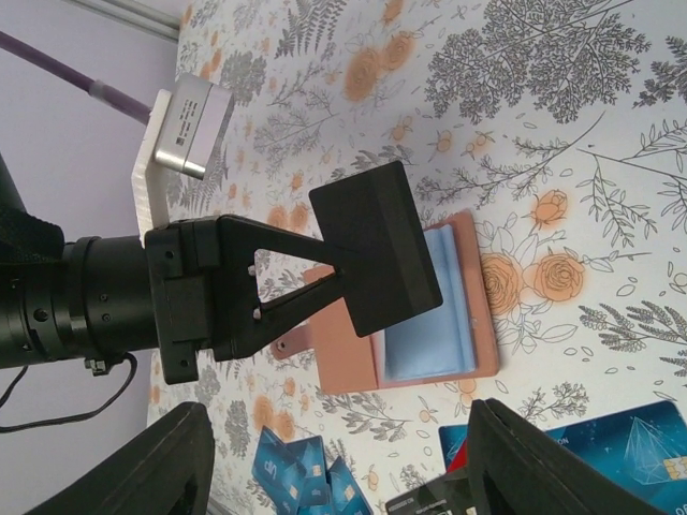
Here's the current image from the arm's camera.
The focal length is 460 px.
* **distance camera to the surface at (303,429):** 0.415 m
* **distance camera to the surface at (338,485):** 0.372 m
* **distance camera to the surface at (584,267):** 0.245 m
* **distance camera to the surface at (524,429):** 0.076 m
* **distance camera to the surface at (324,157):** 0.427 m
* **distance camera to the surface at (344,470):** 0.370 m
